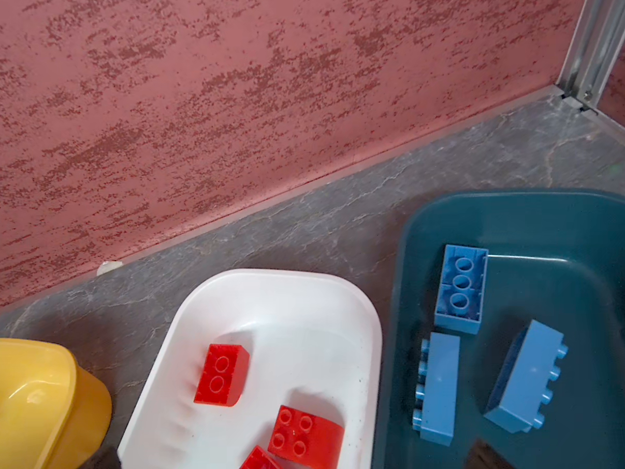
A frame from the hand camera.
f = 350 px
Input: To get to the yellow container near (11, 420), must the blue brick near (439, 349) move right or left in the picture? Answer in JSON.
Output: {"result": "left"}
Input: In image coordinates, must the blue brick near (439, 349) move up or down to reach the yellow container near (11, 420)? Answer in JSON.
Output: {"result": "down"}
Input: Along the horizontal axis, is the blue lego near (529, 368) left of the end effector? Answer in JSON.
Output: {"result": false}
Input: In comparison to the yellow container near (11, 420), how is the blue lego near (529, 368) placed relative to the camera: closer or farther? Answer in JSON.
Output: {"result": "closer"}
